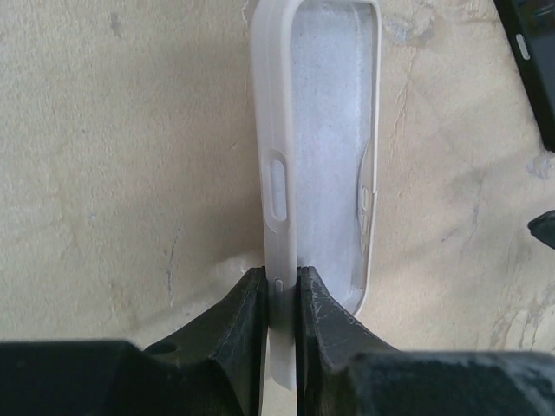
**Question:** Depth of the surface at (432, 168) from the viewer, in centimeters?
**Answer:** 22.3 cm

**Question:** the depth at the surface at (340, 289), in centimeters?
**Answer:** 18.3 cm

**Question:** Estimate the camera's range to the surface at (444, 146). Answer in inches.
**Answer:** 8.9 in

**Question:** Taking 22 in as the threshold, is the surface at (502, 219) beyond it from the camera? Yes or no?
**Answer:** no

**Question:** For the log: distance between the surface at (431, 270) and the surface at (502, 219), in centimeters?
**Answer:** 7.9 cm

